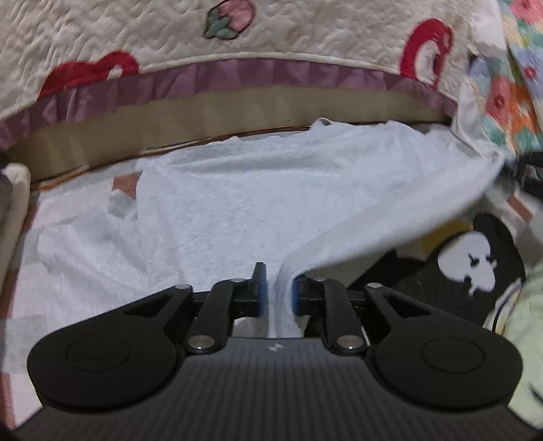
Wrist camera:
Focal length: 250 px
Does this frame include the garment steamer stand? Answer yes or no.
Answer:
no
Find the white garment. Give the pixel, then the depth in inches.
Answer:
(238,200), 11 inches
